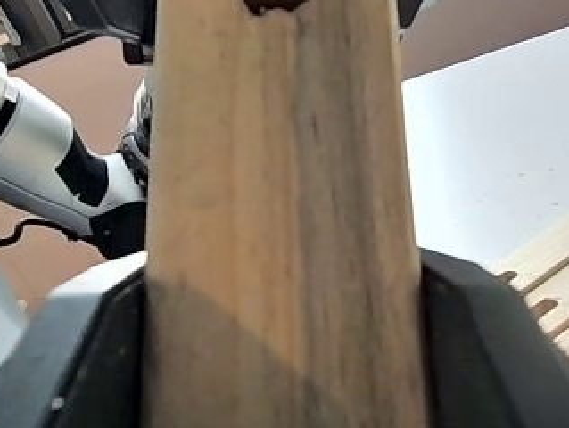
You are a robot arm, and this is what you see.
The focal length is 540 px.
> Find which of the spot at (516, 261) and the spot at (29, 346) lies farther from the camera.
The spot at (516, 261)
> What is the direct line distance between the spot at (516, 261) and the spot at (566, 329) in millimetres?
Approximately 75 millimeters
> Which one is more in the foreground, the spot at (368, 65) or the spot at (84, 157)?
The spot at (368, 65)
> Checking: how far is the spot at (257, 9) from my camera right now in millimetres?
Approximately 96 millimeters
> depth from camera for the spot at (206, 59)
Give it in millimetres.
Approximately 96 millimeters
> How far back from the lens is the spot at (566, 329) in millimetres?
Approximately 282 millimeters
